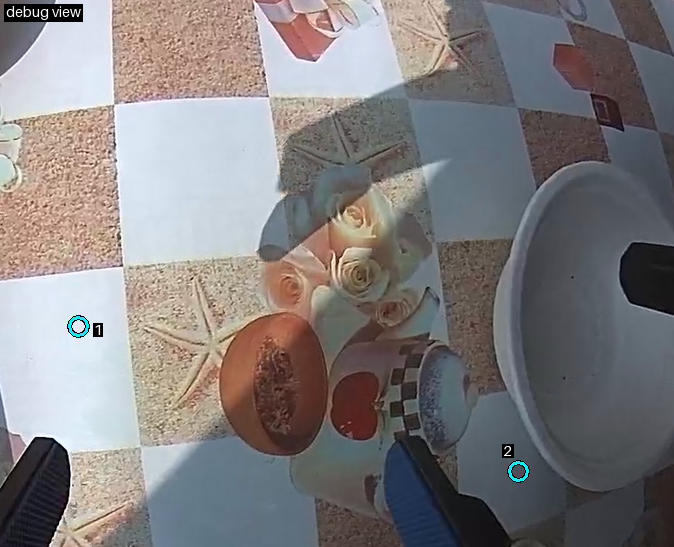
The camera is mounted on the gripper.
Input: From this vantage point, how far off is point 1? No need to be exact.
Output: Its depth is about 20 centimeters.
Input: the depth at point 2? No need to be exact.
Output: Looks like 25 centimeters.
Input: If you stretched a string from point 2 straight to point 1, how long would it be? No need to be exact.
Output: Roughly 22 centimeters in a straight line.
